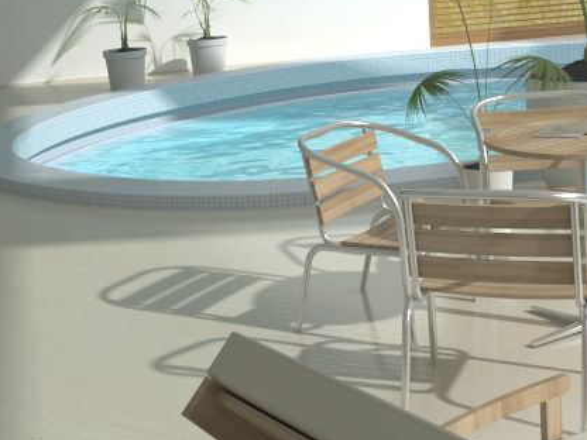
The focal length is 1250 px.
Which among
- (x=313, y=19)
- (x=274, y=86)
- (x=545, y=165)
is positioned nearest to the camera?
(x=545, y=165)

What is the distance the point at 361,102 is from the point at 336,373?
7551 mm

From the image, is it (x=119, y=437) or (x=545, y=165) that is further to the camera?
(x=545, y=165)

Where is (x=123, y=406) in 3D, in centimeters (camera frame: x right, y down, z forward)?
(-56, 61, 416)

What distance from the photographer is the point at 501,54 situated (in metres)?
12.5

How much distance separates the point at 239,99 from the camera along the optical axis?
11.8 metres

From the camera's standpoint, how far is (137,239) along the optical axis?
6256mm

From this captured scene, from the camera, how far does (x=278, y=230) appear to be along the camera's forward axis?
626 cm

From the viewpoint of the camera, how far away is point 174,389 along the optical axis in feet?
14.1

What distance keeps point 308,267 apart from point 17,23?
8.33 meters

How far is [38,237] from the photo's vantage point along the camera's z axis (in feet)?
21.0

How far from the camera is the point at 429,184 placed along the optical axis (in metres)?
6.85

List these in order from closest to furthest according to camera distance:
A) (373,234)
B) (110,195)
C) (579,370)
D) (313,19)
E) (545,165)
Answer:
(579,370), (373,234), (545,165), (110,195), (313,19)

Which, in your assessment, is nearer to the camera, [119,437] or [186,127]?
[119,437]

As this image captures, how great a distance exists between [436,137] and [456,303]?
4.90 metres

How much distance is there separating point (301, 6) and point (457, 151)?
13.6 feet

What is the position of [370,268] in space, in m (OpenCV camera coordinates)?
(0.34, 0.21, 5.52)

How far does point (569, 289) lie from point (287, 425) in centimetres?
207

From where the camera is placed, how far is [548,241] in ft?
12.2

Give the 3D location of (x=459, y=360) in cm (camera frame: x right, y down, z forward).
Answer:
(57, 48, 440)

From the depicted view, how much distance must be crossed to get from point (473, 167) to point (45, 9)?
742 cm

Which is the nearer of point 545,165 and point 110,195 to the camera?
point 545,165

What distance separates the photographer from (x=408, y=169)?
7.08 m
